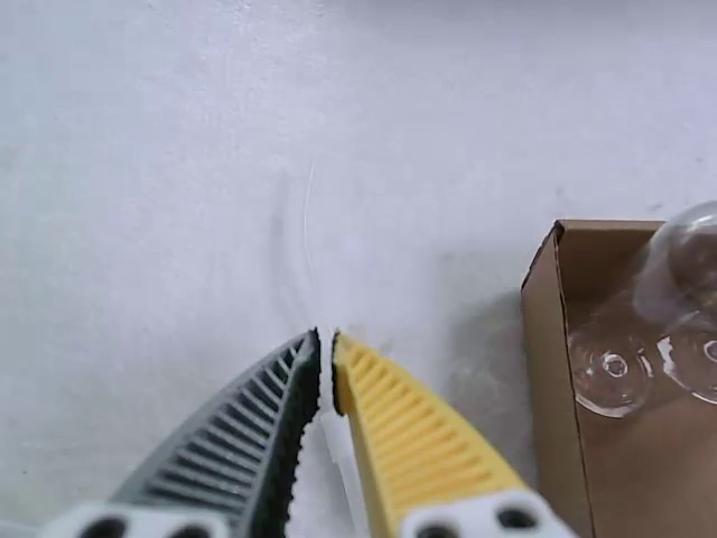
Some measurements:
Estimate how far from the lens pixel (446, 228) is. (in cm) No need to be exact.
23
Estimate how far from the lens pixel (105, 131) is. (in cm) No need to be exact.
25
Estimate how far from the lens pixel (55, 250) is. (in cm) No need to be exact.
22
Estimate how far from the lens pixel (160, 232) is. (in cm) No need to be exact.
22
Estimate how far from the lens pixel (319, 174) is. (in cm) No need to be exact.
24
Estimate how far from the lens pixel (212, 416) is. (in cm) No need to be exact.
10
